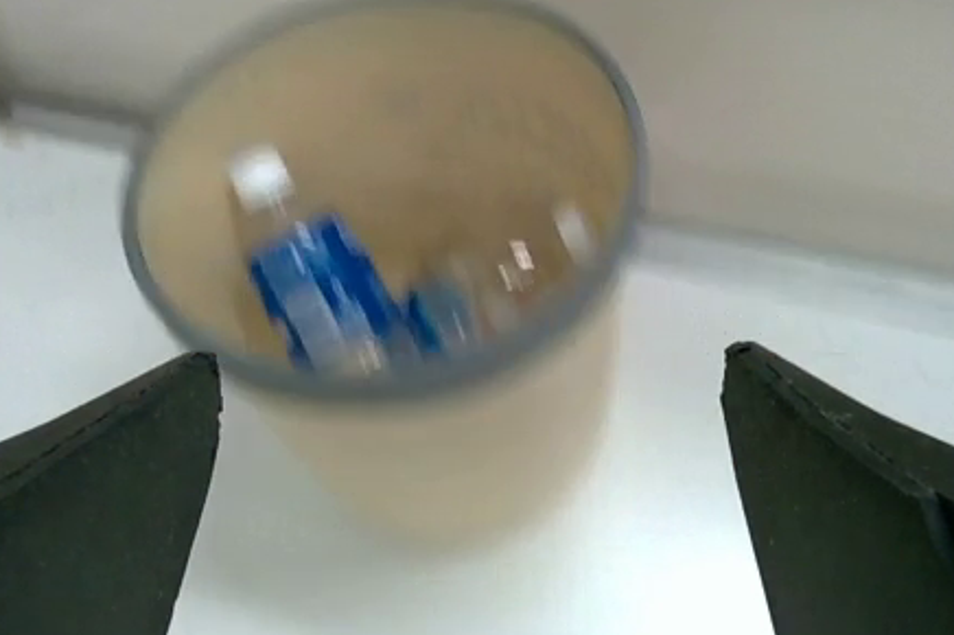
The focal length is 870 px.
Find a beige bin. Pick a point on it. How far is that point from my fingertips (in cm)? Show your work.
Where the fingertips would meet: pixel (470, 365), depth ~ 14.9 cm
Beige bin: pixel (432, 110), depth ~ 51.3 cm
Forward = object depth - fingertip depth = 51.3 - 14.9 = 36.4 cm
Right of the fingertips ~ -3.6 cm
Down from the fingertips ~ -10.4 cm
Total distance = sqrt(forward**2 + right**2 + down**2) = sqrt(36.4**2 + (-3.6)**2 + (-10.4)**2) = 38.0 cm
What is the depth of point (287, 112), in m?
0.477
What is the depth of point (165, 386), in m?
0.126
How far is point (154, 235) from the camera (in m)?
0.391
